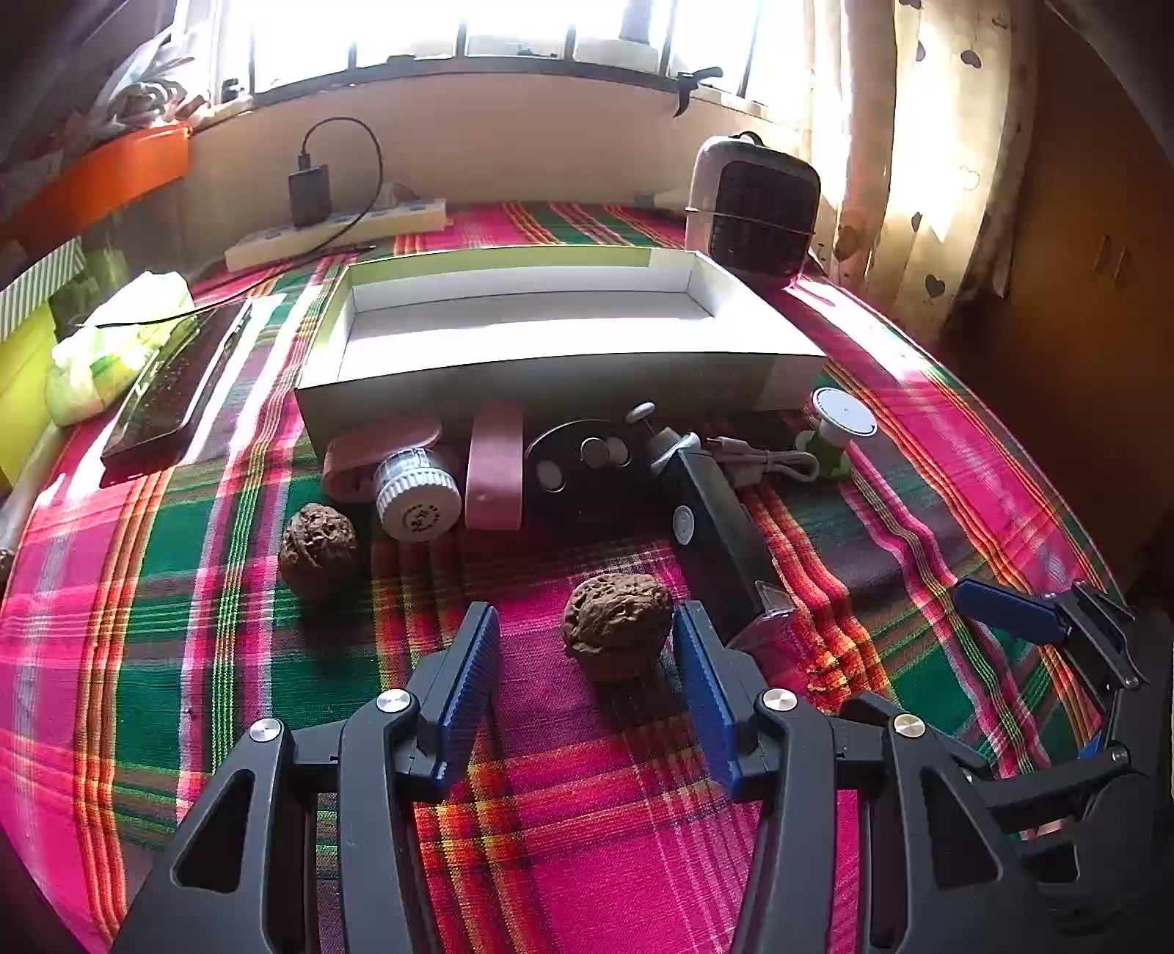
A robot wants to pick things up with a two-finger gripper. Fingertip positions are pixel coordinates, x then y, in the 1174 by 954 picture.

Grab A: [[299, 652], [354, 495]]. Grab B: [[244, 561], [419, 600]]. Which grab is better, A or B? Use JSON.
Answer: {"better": "B", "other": "blocked"}

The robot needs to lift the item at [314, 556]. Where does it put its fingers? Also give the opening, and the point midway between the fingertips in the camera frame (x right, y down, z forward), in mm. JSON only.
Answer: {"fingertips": [[265, 549], [404, 580]], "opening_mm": 55, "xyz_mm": [-83, 21, 127]}

